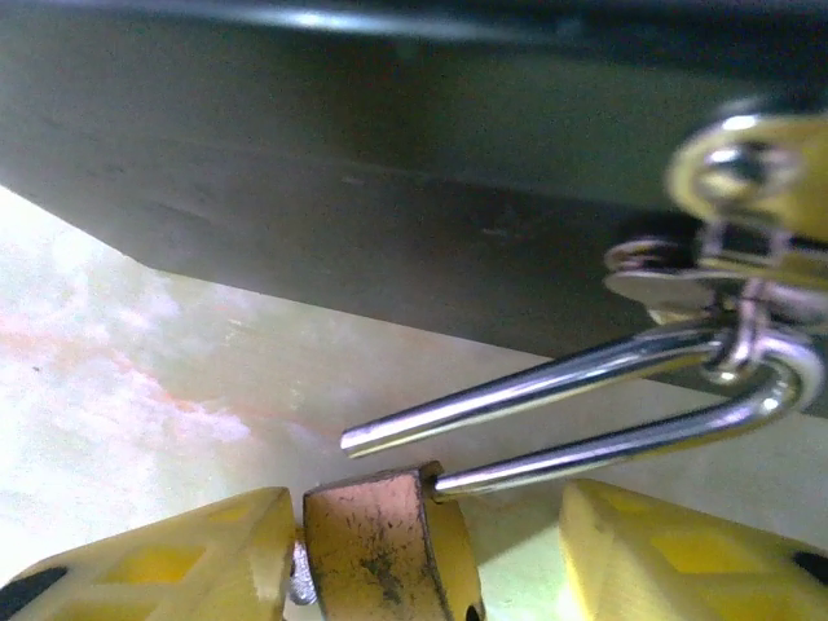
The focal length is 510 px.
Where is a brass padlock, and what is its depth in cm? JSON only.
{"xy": [388, 550], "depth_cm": 8.2}
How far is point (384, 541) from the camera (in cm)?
8.2
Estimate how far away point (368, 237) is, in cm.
7.2
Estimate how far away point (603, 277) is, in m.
0.06
